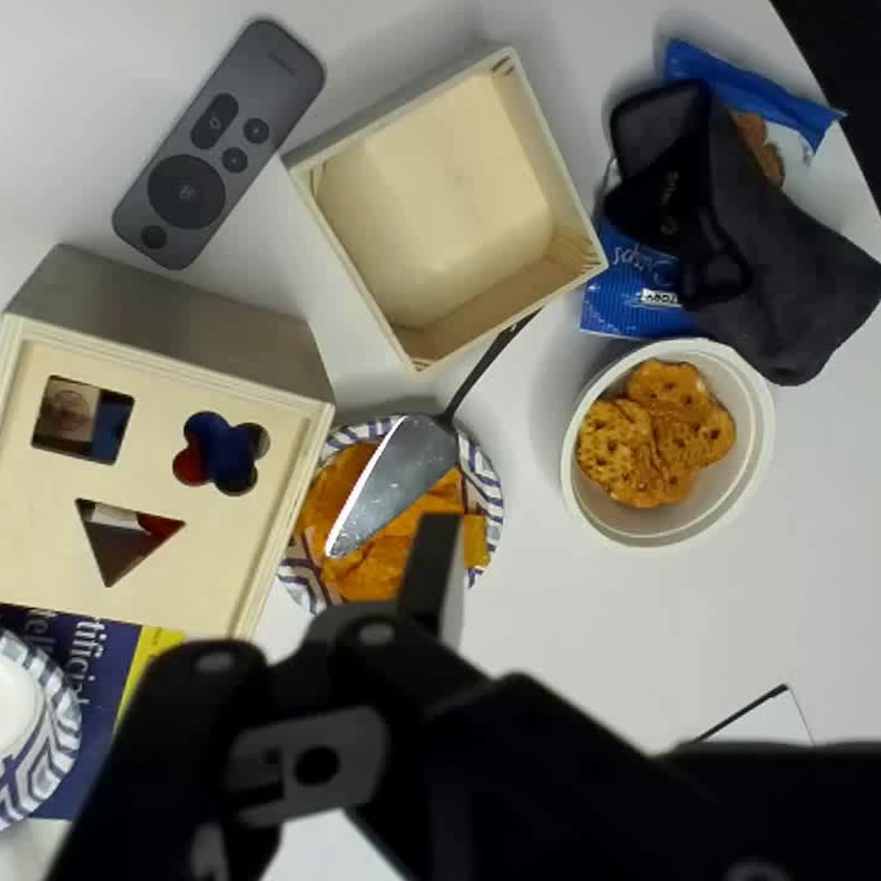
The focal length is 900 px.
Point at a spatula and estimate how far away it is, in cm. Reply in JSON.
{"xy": [394, 490], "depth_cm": 56.3}
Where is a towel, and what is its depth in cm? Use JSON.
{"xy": [792, 262], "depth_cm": 54.4}
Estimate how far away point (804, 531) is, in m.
0.721
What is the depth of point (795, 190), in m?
0.600
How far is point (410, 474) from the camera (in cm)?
56.2
